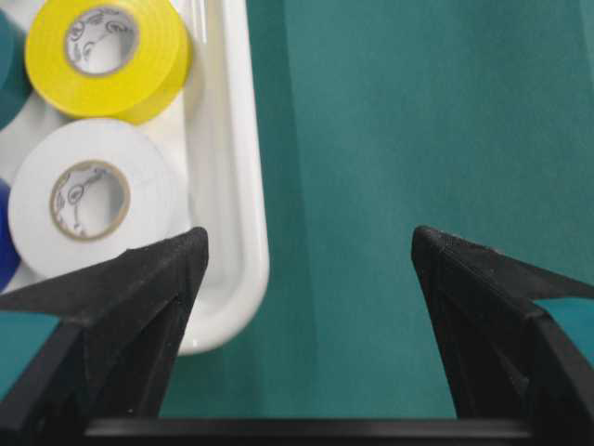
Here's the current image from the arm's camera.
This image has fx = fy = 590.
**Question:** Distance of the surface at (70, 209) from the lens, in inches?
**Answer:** 10.4 in

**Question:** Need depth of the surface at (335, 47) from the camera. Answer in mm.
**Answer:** 272 mm

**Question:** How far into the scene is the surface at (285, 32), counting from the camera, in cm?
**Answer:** 27.7 cm

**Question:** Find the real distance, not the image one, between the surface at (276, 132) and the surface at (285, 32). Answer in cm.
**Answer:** 4.9 cm

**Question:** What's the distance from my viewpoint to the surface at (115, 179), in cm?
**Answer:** 27.1 cm

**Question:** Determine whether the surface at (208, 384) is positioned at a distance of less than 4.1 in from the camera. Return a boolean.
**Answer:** false

